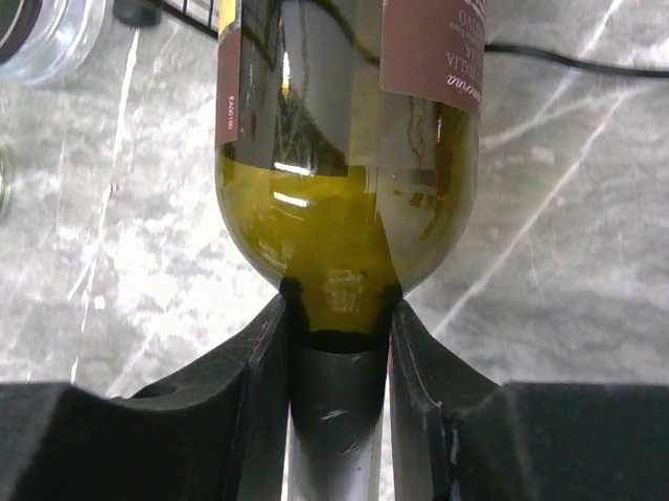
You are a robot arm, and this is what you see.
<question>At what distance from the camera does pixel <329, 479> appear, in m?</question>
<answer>Approx. 0.129 metres.</answer>
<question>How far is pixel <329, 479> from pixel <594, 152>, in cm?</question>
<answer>Approx. 14.2 centimetres.</answer>
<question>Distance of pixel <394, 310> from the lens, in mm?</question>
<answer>Approx. 124 millimetres.</answer>
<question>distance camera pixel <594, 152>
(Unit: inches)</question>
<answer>Approx. 6.2 inches.</answer>
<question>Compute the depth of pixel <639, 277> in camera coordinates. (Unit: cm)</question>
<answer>Approx. 15.6 centimetres.</answer>
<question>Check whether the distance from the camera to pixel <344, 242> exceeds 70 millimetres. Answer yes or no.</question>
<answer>Yes.</answer>
